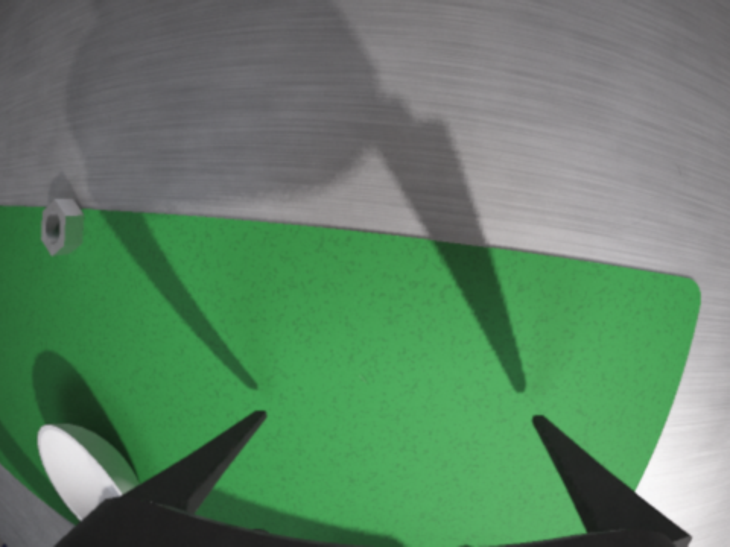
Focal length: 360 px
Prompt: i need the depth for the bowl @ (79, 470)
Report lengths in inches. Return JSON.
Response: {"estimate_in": 6.8}

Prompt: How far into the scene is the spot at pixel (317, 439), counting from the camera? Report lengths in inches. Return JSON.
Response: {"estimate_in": 5.8}

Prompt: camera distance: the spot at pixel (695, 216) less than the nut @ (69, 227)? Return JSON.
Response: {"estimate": true}

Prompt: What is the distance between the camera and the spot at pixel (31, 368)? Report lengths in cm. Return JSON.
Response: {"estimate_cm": 18.0}

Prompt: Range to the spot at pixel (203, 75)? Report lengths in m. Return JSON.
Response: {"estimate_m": 0.134}

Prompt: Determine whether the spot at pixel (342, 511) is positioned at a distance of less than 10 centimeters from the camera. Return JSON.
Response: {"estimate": false}

